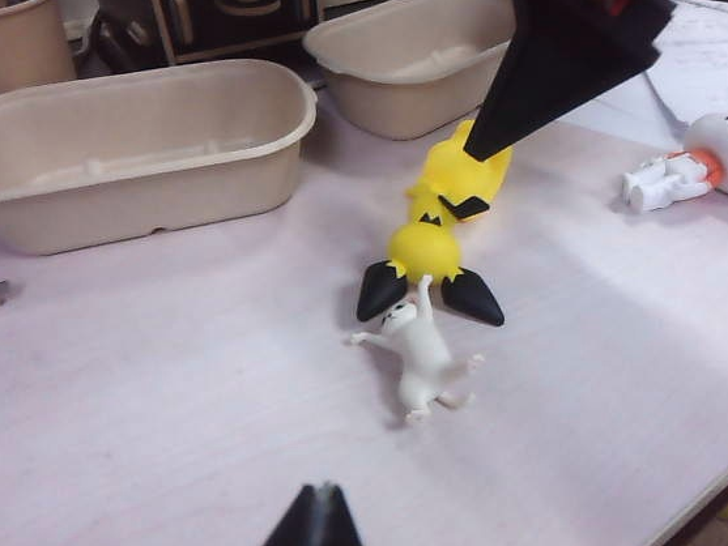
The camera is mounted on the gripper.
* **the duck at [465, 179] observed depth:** 28.0cm
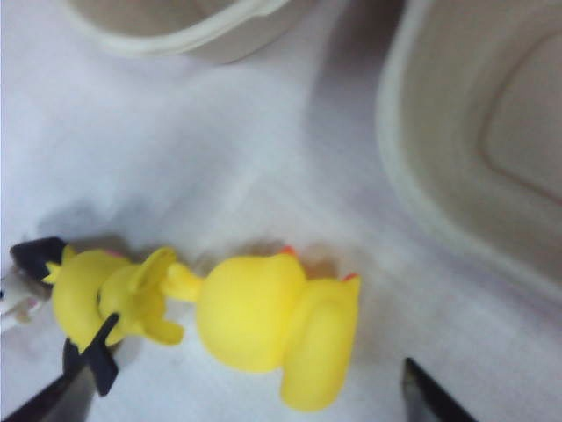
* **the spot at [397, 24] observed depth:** 14.5cm
